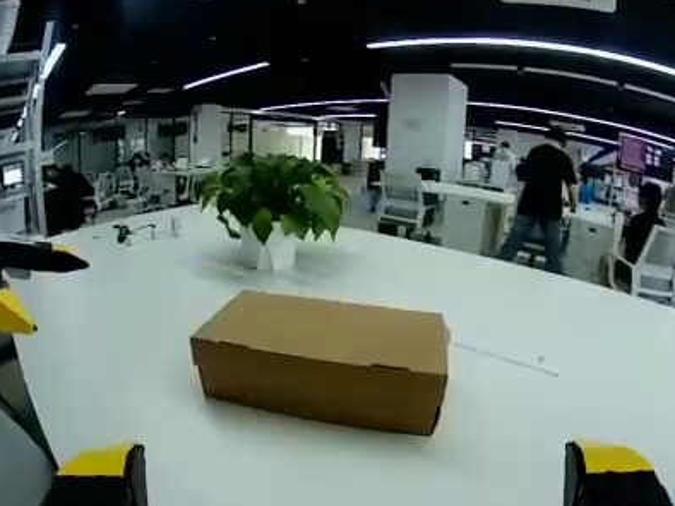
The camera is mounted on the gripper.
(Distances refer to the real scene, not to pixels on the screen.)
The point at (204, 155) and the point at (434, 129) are 397 cm apart.
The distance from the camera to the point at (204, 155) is 606 cm.
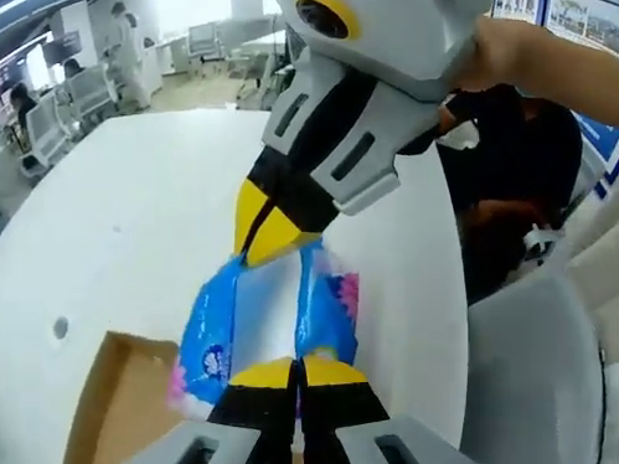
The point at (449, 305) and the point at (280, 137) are 33 cm apart.
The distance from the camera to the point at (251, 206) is 14 cm.
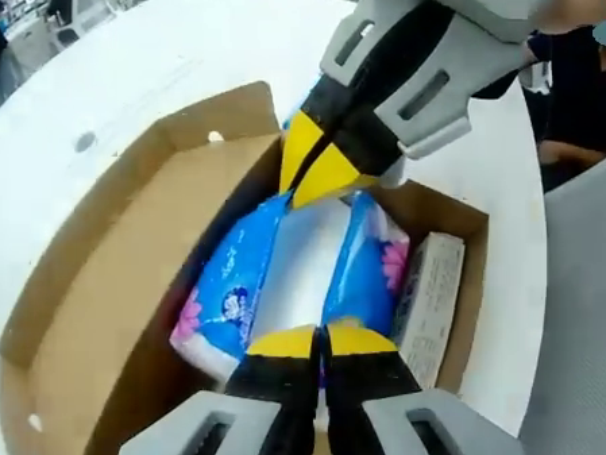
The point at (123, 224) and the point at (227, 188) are 12 cm apart.
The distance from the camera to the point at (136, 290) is 14 cm.
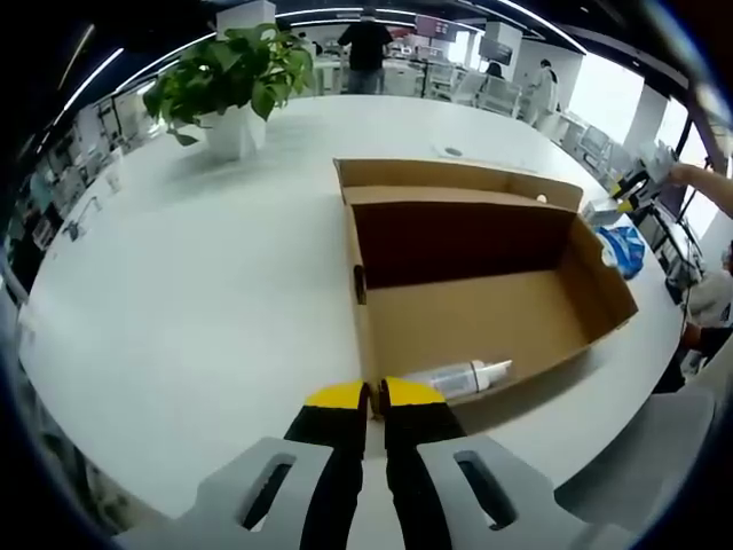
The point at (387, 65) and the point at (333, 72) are 75 cm apart.
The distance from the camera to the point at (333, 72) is 234 cm.
